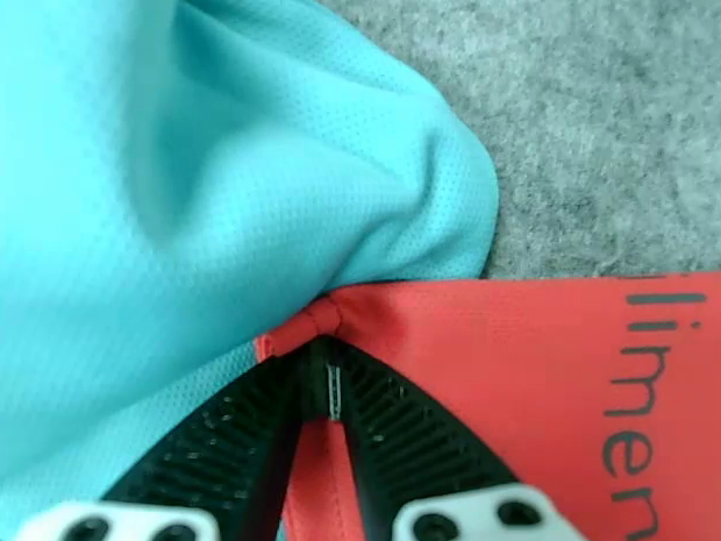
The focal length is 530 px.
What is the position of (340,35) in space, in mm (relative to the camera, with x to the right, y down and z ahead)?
(-5, -55, 124)

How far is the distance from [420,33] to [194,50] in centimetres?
5.5

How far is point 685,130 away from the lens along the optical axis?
0.135m

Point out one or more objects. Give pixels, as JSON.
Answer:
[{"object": "teal shirt", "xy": [163, 165]}]

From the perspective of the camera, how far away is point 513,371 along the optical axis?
0.411 ft

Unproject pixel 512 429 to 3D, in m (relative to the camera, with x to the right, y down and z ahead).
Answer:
(0.036, 0.037, 0.126)

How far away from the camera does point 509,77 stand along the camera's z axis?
0.440 ft

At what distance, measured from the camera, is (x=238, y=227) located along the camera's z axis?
10.3 cm

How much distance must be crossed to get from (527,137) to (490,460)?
8.2cm

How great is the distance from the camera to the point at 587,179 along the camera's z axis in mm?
136

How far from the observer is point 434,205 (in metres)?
0.124

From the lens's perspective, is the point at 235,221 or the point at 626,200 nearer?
the point at 235,221

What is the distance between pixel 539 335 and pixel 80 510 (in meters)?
0.096

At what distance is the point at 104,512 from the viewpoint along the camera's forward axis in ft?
0.243

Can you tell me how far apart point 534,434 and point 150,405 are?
0.088 m

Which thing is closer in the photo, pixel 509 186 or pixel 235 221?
pixel 235 221

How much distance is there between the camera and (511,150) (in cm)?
13.5
